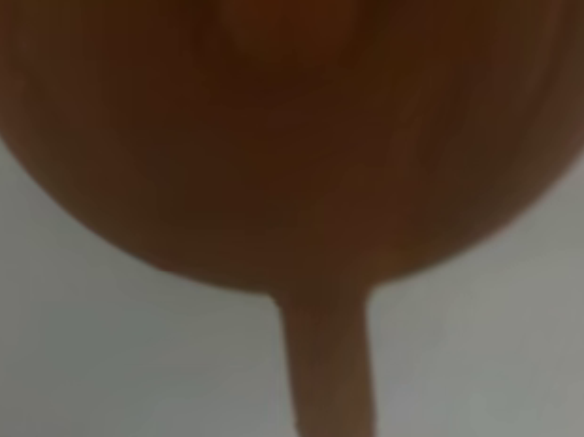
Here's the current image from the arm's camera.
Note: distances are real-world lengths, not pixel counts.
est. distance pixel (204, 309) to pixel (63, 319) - 2.6 cm.
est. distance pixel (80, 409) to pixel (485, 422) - 7.5 cm.
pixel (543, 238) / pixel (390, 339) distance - 3.2 cm.
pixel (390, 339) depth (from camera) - 20.4 cm.
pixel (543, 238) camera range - 19.8 cm.
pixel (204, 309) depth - 20.4 cm.
